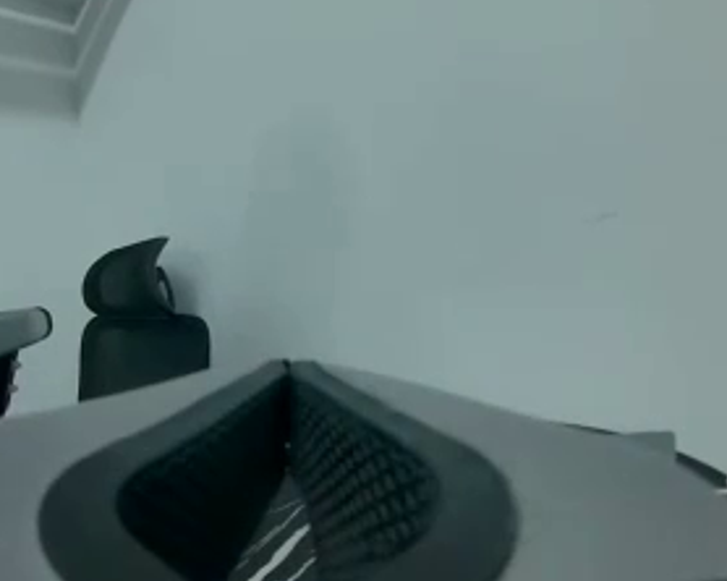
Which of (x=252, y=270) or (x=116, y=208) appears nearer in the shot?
(x=252, y=270)

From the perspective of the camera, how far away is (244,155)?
2.566 ft

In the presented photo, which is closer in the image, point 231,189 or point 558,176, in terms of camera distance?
point 558,176

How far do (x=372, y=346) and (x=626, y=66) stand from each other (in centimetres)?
65.2

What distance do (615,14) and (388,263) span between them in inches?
22.71

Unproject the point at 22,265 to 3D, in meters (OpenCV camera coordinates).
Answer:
(-0.935, -0.006, 0.870)

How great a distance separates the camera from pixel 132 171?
917 millimetres

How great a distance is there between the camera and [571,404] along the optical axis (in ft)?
2.228

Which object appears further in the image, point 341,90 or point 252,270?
point 252,270

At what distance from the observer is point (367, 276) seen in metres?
0.751

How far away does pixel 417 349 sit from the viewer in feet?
2.468

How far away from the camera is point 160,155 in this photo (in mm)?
867

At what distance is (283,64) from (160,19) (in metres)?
0.449

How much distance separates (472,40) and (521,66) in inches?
3.79

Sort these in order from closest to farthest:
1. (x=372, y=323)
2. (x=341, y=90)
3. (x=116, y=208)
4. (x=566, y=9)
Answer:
(x=566, y=9), (x=341, y=90), (x=372, y=323), (x=116, y=208)

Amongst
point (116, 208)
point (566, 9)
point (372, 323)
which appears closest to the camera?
point (566, 9)

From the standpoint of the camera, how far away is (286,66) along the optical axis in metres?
0.699

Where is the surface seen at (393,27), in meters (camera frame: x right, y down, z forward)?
(0.071, -0.466, 0.611)

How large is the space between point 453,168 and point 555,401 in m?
0.435

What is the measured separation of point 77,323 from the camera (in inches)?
40.29

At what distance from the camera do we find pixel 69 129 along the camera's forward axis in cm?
96.7

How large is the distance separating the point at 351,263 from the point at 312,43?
445 millimetres

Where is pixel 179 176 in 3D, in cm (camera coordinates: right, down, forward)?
(-44.7, -26.0, 86.1)
